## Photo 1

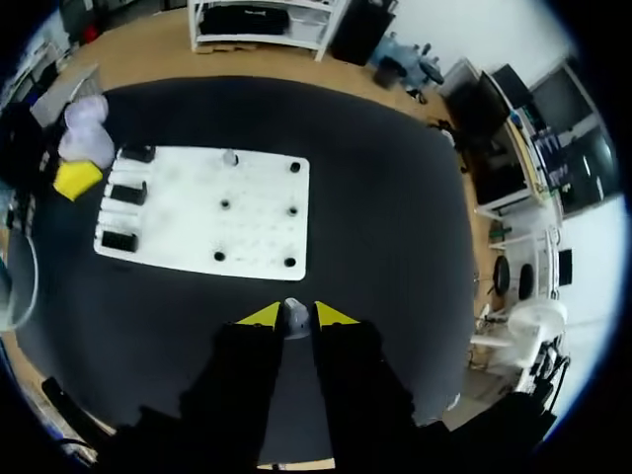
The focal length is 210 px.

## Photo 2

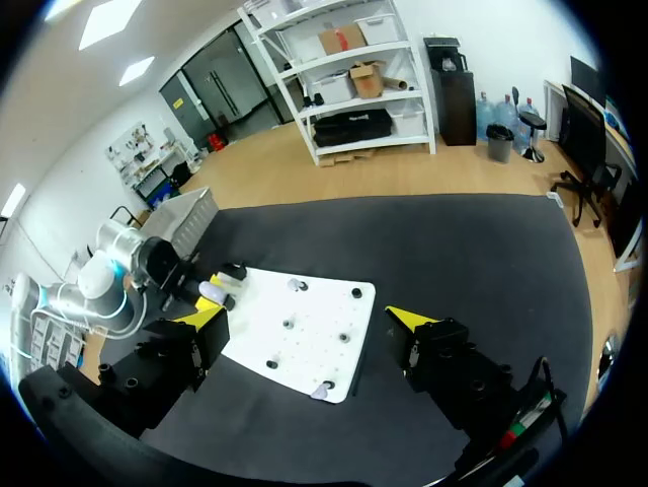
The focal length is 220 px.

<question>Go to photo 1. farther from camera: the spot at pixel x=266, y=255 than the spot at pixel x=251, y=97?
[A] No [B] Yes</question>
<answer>A</answer>
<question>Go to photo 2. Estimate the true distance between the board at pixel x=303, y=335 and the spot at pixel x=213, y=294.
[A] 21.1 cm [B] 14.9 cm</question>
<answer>B</answer>
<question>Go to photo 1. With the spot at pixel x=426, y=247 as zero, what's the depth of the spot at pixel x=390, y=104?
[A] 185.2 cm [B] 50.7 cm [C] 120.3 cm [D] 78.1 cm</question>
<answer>C</answer>
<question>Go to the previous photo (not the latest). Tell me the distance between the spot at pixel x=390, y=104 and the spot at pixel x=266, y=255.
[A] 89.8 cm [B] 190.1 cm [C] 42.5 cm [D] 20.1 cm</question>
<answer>B</answer>
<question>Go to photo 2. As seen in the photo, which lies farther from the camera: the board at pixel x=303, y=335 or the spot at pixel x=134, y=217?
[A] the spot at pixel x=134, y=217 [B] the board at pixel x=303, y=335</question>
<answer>A</answer>
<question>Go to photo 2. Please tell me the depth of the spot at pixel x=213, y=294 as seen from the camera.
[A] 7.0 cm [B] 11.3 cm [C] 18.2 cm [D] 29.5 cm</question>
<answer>D</answer>
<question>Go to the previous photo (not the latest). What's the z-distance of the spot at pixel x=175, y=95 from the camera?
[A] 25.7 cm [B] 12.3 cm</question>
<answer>A</answer>
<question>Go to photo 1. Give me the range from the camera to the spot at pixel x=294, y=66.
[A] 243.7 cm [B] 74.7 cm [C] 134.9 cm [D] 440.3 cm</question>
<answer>C</answer>
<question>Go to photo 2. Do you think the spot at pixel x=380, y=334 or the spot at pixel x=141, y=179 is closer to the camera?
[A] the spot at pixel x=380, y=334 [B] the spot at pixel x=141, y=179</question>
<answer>A</answer>
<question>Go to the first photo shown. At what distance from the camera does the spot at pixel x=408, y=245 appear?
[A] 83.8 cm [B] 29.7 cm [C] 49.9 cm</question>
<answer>B</answer>
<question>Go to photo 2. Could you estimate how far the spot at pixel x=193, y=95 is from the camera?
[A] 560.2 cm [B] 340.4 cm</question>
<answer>B</answer>
